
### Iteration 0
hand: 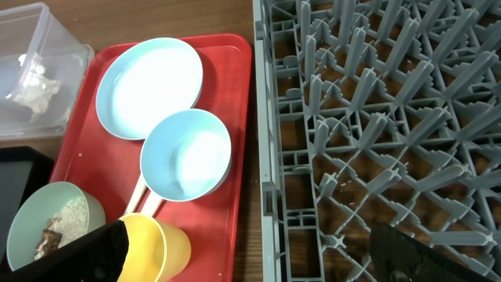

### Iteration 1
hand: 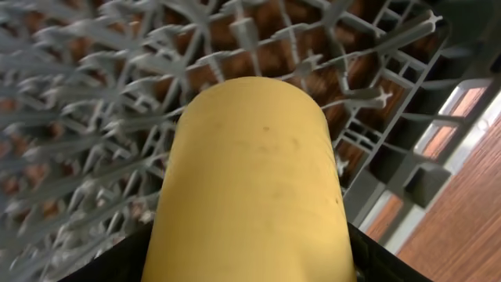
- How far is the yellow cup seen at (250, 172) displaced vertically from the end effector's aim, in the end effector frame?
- 3.4 cm up
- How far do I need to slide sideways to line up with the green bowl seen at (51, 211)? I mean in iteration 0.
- 27.5 cm to the left
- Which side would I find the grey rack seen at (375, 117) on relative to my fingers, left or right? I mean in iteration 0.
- right
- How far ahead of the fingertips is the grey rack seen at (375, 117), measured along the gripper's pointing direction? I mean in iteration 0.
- 15.3 cm
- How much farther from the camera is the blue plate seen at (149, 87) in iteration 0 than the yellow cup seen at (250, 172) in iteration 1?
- 34.9 cm
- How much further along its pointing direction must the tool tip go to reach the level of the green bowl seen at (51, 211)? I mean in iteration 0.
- 20.3 cm
